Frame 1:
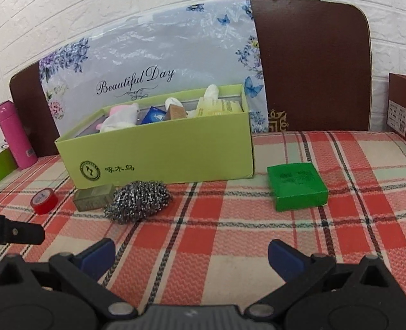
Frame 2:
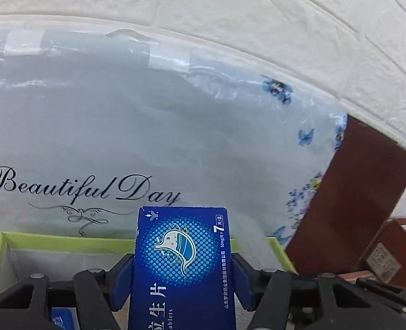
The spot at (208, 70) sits 19 cm from the camera.
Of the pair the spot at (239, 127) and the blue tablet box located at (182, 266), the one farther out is the spot at (239, 127).
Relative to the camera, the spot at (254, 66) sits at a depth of 21 cm.
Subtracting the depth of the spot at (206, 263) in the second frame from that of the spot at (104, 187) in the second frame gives 8 cm.
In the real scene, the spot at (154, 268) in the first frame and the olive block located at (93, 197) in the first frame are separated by 14 cm, point to point.
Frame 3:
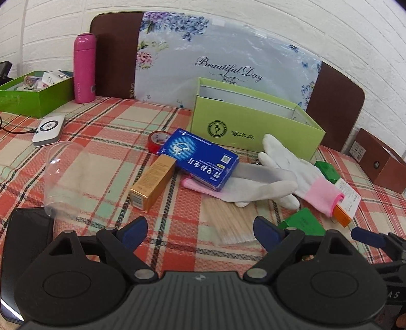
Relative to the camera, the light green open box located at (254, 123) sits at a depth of 33 cm.
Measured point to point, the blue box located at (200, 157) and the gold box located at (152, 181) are 8 cm apart.
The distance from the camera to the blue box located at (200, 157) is 26 cm.
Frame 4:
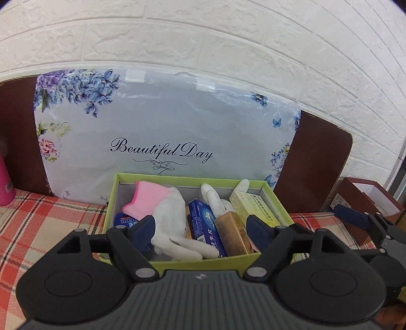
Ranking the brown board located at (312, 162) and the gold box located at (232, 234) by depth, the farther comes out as the brown board.
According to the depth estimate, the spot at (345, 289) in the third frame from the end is 8 cm from the camera.
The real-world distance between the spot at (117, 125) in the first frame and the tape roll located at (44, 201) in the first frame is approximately 17 cm.
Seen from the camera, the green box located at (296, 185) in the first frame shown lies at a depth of 25 cm.
